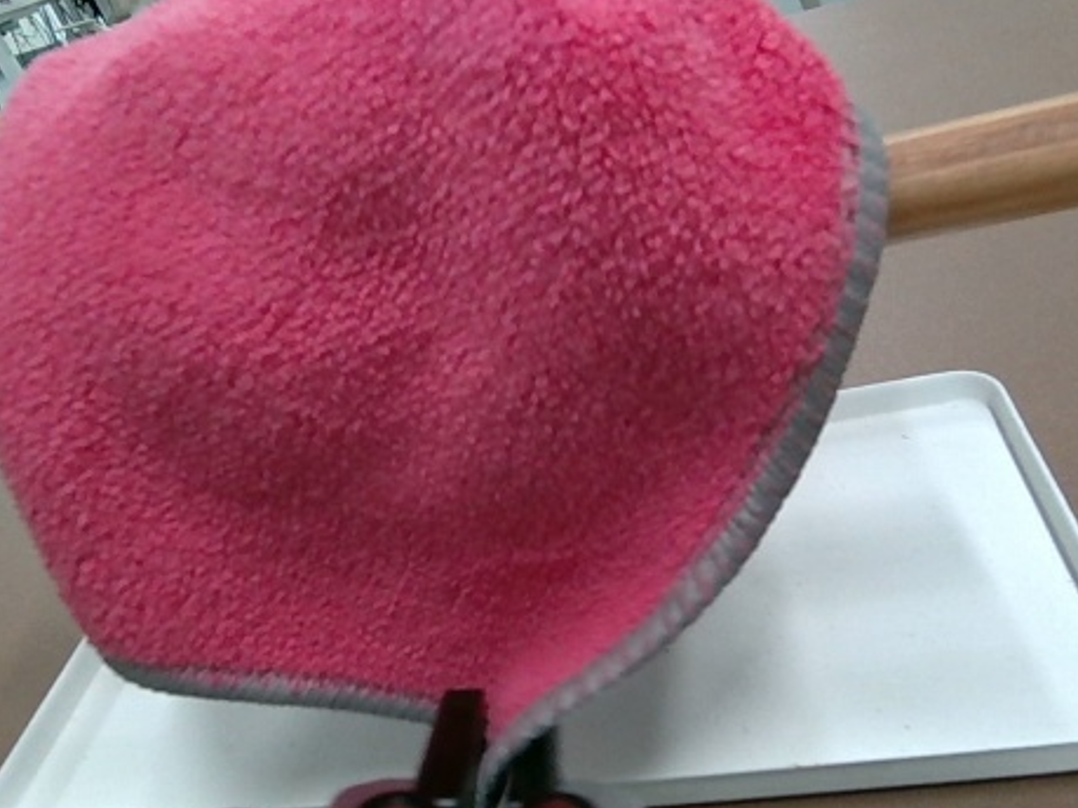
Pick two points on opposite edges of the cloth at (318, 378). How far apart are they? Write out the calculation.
Physical size ~ 12.8 cm
Edge pixels: (57, 580), (782, 21)
Size in pixels = sqrt((782 - 57)**2 + (580 - 21)**2) = 915 px
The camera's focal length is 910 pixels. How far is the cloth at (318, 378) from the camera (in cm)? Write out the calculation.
Distance = focal length * physical size / size in pixels = 910 * 12.8 / 915 = 12.7 cm
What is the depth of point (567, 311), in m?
0.117
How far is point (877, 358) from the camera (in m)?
0.253
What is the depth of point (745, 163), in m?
0.113
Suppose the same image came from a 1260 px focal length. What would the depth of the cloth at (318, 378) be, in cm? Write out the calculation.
Distance = focal length * physical size / size in pixels = 1260 * 12.8 / 915 = 17.6 cm
